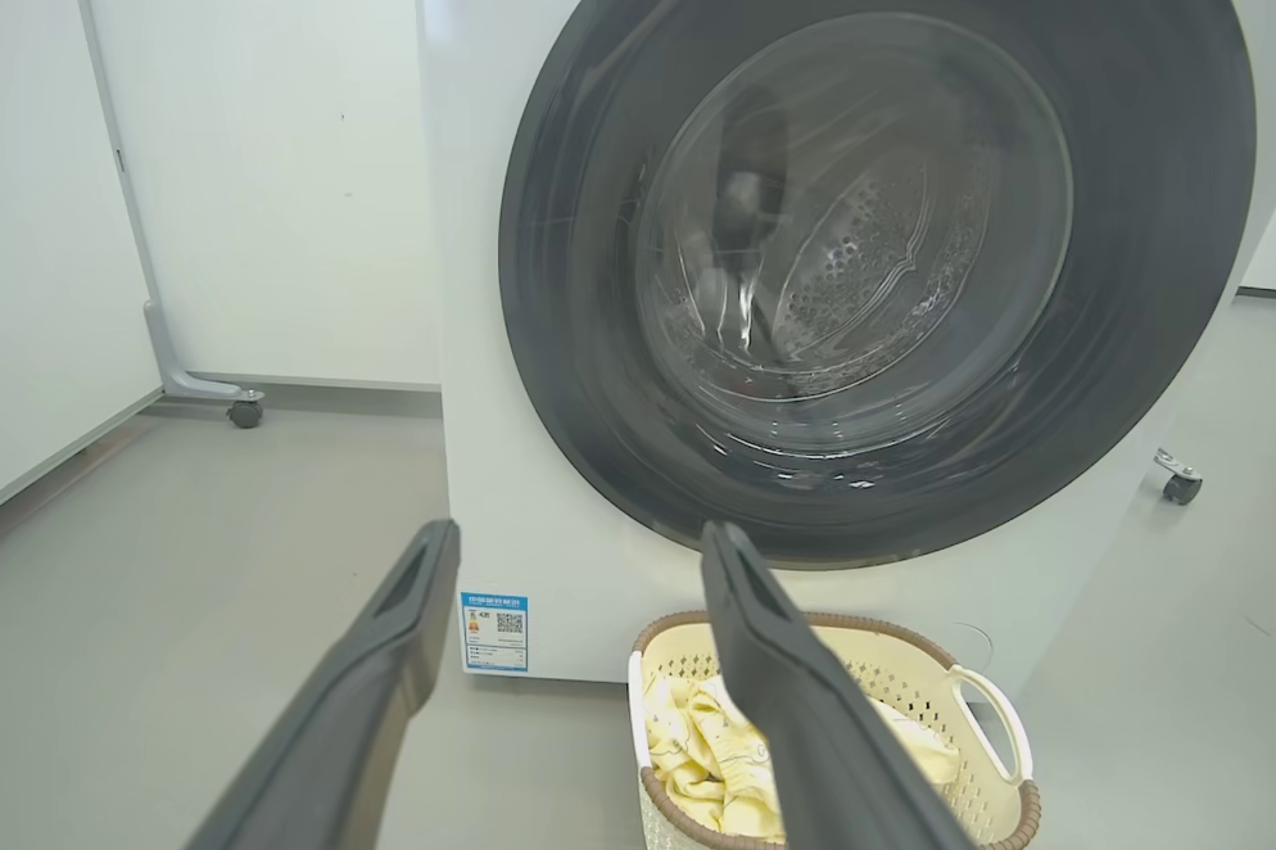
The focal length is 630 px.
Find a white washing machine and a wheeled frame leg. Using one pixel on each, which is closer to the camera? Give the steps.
White washing machine: at (845, 229), depth ≈ 47.6 cm
Wheeled frame leg: at (1181, 485), depth ≈ 107.5 cm
Depths: 47.6 < 107.5
Answer: white washing machine
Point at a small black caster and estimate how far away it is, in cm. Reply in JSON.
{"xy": [247, 408], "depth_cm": 120.6}
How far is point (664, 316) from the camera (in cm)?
48.9
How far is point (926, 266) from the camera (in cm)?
47.7
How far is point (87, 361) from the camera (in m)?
1.02
